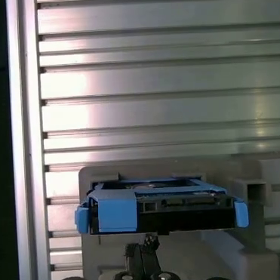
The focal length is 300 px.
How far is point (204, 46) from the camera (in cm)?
36.4
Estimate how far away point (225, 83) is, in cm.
36.4
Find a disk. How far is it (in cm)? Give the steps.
Pixel: (160, 207)
Opposite edges: (76, 209), (245, 203)
Size in the image = sqrt((245 - 76)**2 + (209 - 203)**2) = 169 px
Physical size ~ 11.2 cm
Distance = focal length * physical size / size in the image = 300 * 11.2 / 169 = 19.9 cm
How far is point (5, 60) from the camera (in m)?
1.191
